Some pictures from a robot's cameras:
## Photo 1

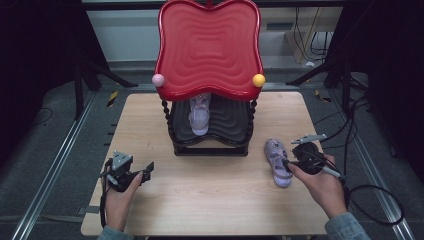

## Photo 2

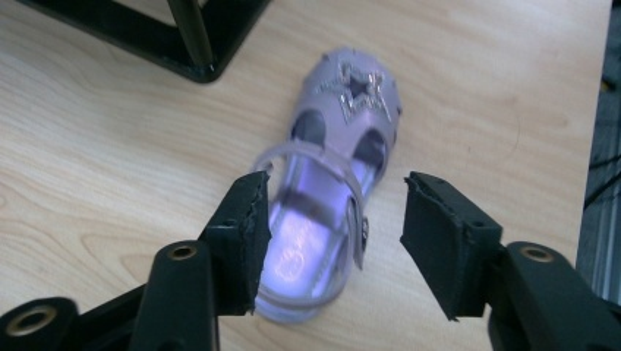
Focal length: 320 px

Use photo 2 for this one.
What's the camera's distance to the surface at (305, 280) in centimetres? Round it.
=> The scene depth at the surface at (305, 280) is 18cm.
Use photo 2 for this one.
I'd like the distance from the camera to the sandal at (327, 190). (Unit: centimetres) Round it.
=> In camera coordinates, the sandal at (327, 190) has a depth of 19cm.
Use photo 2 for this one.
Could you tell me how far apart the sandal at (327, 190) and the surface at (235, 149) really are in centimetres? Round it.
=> The sandal at (327, 190) and the surface at (235, 149) are 7cm apart.
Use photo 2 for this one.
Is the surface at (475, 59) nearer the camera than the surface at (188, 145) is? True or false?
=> false
